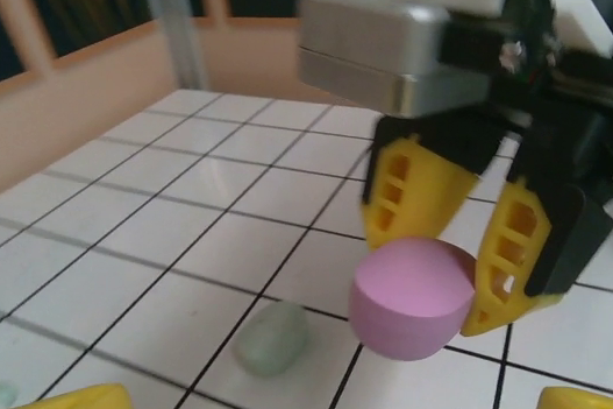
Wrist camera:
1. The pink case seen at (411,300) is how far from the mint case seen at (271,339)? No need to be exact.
193 millimeters.
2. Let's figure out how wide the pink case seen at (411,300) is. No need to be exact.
41 millimeters.
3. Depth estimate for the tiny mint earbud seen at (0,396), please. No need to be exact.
321 millimeters.
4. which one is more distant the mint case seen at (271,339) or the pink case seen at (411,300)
The mint case.
